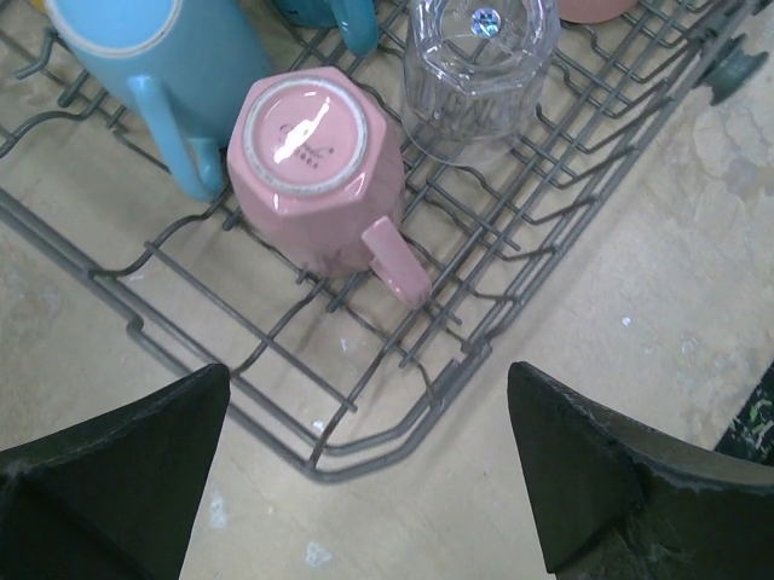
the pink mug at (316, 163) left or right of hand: left
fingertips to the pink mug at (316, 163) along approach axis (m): 0.076
